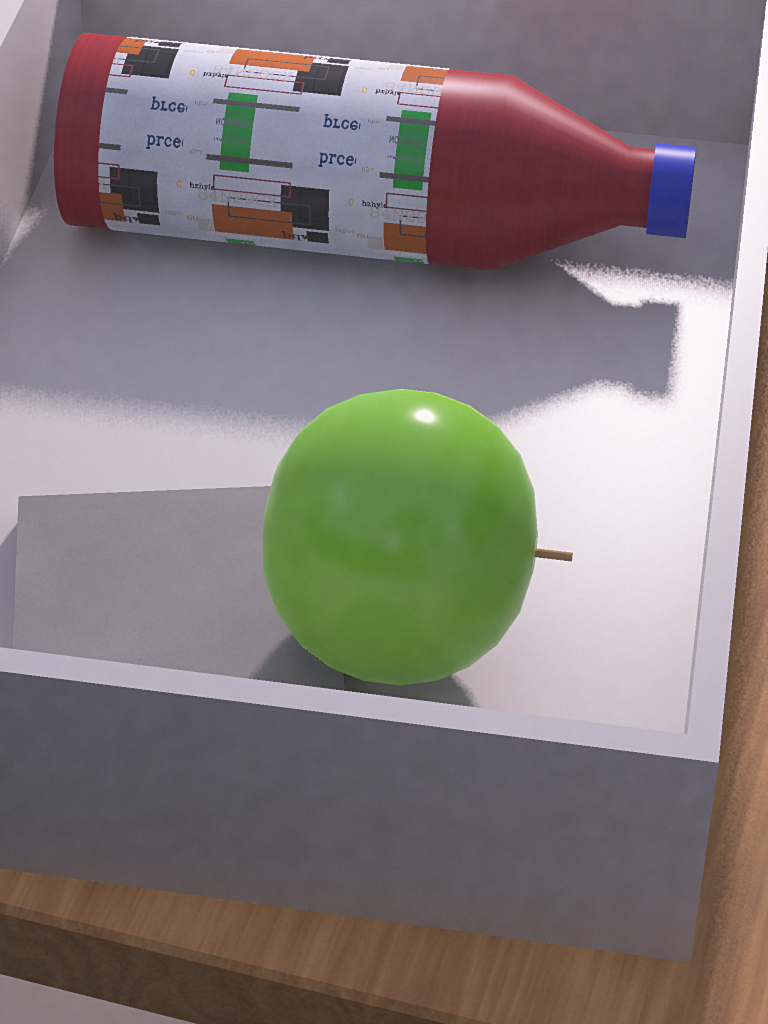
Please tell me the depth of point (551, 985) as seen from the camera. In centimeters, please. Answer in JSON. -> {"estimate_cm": 68.0}
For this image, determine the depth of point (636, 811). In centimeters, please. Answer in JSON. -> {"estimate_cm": 65.2}
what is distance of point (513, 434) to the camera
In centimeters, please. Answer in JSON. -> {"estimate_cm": 83.8}
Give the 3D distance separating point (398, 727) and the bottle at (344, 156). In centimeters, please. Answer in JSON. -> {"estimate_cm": 27.2}
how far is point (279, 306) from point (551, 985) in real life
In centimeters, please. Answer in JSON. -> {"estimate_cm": 28.9}
